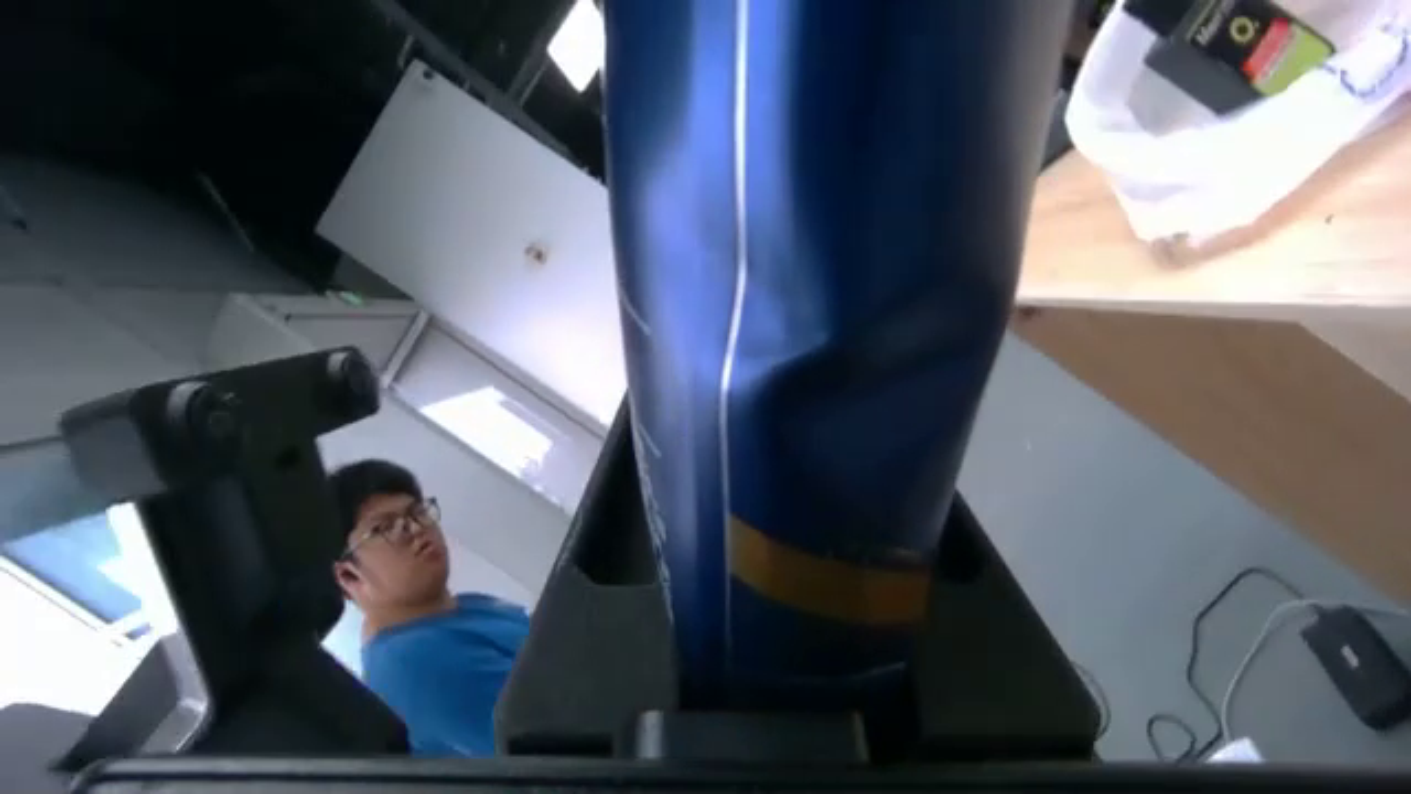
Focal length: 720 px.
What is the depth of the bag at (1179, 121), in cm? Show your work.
Physical size ≈ 22.4 cm
Edges: (1065, 121), (1383, 121)
Size in the image = 1383 − 1065 = 318 px
Distance from the camera = focal length × physical size / size in the image = 720 × 22.4 / 318 = 50.7 cm
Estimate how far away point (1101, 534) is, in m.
1.993
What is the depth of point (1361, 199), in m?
0.385
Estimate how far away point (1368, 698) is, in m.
1.198
